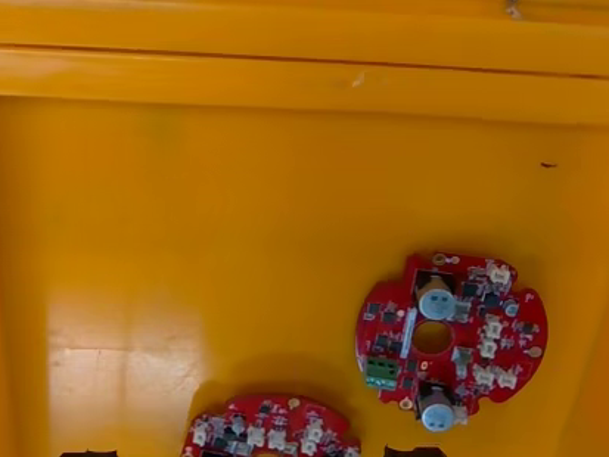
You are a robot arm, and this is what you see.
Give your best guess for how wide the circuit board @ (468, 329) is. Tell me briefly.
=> 9.1 cm
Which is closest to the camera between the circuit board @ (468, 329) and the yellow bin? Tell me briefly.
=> Pretty sure it's the yellow bin.
